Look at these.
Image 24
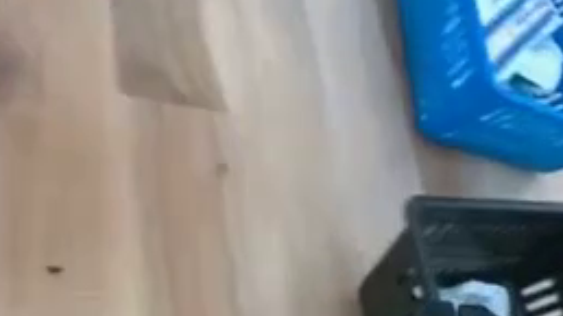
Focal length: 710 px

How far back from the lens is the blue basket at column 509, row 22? It's about 13.1 inches away.
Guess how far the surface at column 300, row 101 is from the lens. About 11.5 inches from the camera.
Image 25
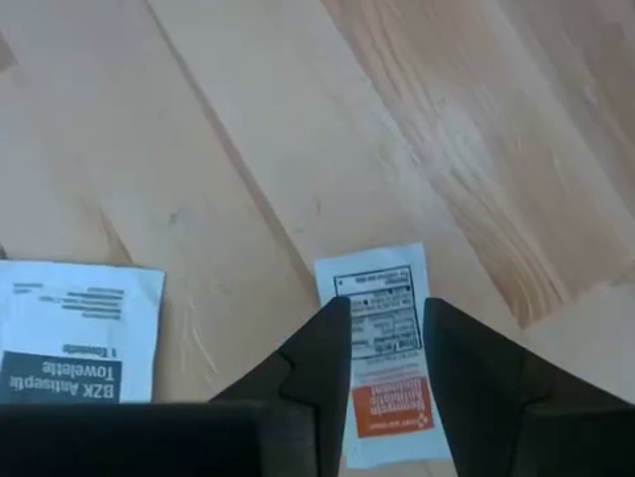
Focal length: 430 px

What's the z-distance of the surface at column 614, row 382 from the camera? Its depth is about 4.4 inches.
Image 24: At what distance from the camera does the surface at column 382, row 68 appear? Maybe 13.0 inches.
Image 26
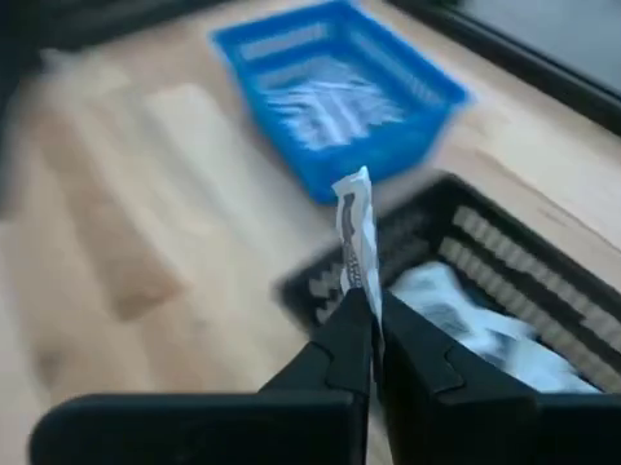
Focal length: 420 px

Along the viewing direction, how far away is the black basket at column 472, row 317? 8.3 inches or so.
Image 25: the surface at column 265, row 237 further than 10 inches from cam no
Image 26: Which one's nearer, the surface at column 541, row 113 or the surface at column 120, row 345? the surface at column 120, row 345
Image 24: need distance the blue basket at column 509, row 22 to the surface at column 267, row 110 It's about 5.3 inches.
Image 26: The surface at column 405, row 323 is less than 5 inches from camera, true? yes
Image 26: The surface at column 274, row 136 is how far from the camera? Roughly 11.3 inches from the viewpoint.
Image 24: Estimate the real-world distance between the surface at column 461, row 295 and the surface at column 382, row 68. Roughly 4.4 inches.
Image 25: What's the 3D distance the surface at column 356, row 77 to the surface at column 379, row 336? ~2.9 inches
